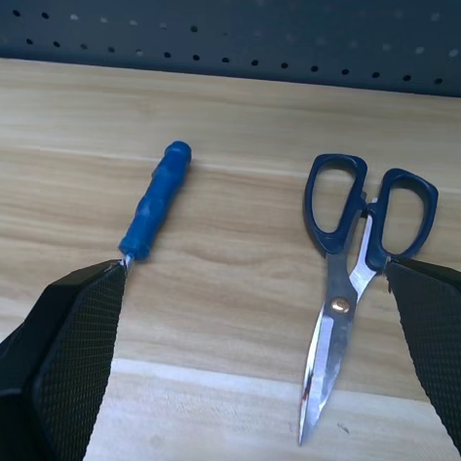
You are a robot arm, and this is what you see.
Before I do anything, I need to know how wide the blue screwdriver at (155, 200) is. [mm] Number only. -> 19
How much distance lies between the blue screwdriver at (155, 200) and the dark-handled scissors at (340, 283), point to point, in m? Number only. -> 0.130
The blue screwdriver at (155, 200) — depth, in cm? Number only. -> 25.6
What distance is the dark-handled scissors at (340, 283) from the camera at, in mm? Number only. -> 233
